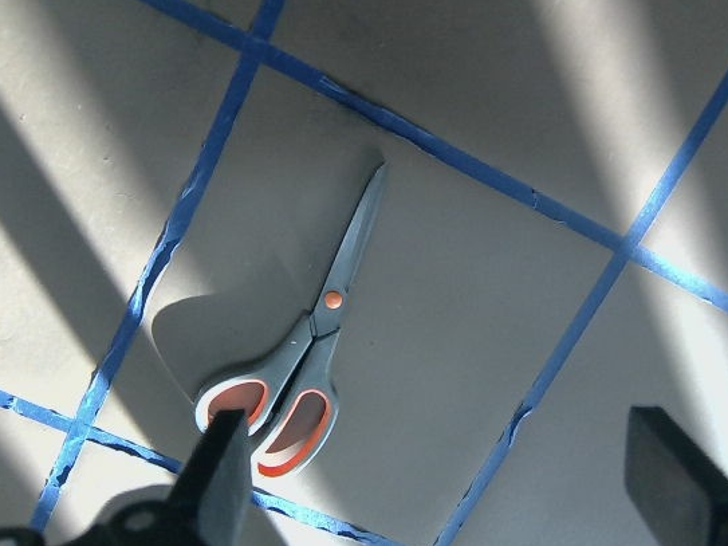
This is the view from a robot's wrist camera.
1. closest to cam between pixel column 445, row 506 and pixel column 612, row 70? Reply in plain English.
Pixel column 612, row 70.
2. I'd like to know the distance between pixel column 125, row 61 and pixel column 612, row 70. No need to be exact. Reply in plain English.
Straight line: 10 inches.
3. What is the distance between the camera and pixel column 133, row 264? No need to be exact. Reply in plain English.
Pixel column 133, row 264 sits about 14 inches away.
